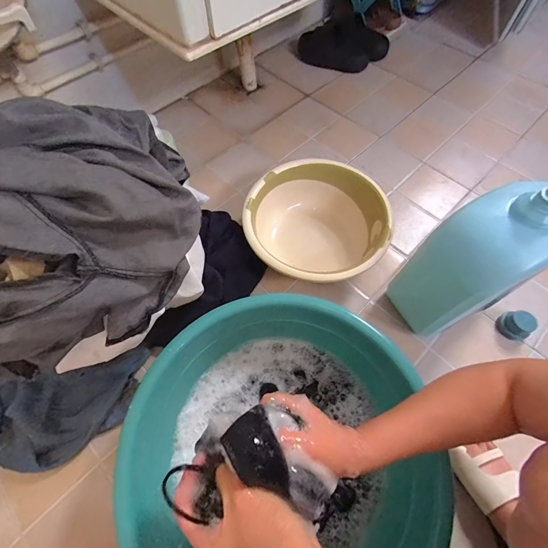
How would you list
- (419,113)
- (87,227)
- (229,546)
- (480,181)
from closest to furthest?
1. (229,546)
2. (87,227)
3. (480,181)
4. (419,113)

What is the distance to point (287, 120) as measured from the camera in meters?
1.03

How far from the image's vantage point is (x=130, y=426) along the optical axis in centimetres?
42.9

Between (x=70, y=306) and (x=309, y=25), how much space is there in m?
1.29

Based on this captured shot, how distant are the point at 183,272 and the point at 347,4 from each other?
1.22 metres

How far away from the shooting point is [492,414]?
1.049 feet

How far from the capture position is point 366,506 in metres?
0.48

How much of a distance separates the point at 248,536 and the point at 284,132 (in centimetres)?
106.1

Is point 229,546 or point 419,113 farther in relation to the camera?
point 419,113

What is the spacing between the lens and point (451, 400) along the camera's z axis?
1.091ft

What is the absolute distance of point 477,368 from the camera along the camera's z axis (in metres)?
0.35

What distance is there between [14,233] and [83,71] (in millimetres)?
685

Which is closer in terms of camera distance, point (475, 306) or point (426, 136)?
point (475, 306)

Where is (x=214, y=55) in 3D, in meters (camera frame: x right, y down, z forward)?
(-0.197, -0.720, 0.973)

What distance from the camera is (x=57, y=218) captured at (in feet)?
1.16

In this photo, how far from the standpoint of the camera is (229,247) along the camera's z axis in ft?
2.29

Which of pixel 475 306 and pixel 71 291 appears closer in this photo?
pixel 71 291

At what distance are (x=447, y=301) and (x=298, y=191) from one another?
42.0cm

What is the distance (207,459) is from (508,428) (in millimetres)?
310

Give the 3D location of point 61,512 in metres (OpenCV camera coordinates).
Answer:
(-0.365, 0.408, 0.534)

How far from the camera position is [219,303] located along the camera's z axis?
2.133 ft

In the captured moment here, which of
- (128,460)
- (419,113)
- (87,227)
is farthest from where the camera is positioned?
(419,113)

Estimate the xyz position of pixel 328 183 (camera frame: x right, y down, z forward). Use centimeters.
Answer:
(13.3, -22.5, 74.2)
